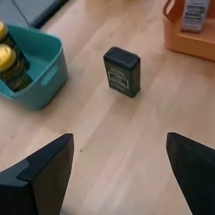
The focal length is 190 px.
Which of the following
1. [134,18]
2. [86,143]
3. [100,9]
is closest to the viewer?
[86,143]

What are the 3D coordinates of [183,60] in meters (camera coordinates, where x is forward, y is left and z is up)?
(0.397, -0.152, 0.095)

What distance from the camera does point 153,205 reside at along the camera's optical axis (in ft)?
0.889

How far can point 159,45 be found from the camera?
16.86 inches

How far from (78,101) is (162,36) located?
240 mm

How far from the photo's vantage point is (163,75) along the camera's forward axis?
1.261 ft

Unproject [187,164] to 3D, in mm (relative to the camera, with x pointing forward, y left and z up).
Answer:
(85, -34, -25)

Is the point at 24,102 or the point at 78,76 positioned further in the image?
the point at 78,76

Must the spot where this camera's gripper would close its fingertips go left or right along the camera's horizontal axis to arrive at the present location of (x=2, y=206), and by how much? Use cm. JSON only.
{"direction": "left", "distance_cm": 3.0}

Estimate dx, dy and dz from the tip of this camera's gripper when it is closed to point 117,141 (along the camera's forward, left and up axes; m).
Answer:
(0.217, -0.011, -0.038)

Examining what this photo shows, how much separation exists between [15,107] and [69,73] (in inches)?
5.35

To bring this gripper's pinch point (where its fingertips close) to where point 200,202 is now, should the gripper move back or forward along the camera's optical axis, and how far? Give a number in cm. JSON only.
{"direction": "back", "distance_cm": 3.3}

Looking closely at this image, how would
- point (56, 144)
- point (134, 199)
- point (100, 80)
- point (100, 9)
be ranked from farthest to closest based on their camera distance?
point (100, 9) → point (100, 80) → point (134, 199) → point (56, 144)

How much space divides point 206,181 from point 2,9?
283.8cm

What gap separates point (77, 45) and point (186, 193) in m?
0.436

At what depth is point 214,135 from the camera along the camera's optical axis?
310 mm

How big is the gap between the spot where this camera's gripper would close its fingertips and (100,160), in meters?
0.216

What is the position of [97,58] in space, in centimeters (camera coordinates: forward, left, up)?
(43.4, 2.3, 11.0)

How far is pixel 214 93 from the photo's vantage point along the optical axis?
0.349 m

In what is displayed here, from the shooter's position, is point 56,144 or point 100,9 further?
point 100,9

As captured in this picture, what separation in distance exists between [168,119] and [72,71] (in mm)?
224

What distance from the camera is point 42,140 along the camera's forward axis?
34.7 centimetres

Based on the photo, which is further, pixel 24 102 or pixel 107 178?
pixel 24 102

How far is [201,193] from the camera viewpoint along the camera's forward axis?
7.6cm

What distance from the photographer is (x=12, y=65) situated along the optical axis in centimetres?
32.2

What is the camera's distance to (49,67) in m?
0.332

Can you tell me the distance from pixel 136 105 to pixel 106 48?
169 millimetres
